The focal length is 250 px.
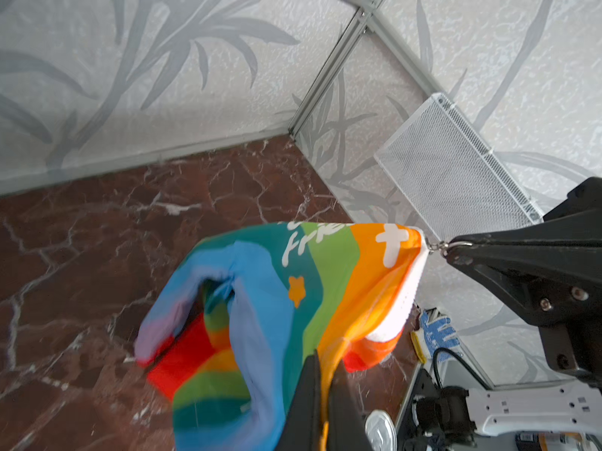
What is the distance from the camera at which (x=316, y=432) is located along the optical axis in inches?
2.54

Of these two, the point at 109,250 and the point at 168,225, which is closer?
the point at 109,250

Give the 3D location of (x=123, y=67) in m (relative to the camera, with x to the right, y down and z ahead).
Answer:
(-0.261, -0.220, 0.394)

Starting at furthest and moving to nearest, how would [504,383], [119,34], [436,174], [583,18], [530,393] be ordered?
[504,383] → [436,174] → [583,18] → [530,393] → [119,34]

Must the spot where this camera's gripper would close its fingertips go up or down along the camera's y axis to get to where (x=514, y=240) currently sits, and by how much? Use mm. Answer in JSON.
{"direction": "up", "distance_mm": 43}

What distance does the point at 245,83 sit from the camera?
58.0cm

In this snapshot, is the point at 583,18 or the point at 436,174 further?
the point at 436,174

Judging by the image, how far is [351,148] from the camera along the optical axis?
30.63 inches

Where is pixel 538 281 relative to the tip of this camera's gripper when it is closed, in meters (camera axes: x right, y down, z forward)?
(0.143, -0.018, 0.054)

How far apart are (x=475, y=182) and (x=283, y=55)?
0.534m

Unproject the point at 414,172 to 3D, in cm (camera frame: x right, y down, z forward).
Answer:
(31.1, -13.6, 67.1)

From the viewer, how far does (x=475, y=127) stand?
1.861ft

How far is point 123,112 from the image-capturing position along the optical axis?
1.485 feet

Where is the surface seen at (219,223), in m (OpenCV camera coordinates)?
(-0.167, -0.003, 0.540)

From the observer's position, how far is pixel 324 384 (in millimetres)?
78

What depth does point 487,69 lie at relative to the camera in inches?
20.37

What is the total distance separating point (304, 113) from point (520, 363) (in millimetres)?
953

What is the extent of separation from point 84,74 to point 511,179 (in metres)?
0.785

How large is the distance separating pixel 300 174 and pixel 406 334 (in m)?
0.516

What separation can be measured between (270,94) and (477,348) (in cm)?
93.4

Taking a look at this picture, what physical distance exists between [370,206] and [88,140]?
68.9 centimetres

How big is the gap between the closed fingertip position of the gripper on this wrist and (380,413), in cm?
46.6

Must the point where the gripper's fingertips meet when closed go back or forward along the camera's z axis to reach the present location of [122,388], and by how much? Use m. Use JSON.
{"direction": "forward", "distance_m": 0.260}

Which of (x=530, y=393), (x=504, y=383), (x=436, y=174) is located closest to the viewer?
(x=530, y=393)

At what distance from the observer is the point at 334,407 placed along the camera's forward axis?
0.224 ft

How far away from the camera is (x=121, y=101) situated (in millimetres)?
434
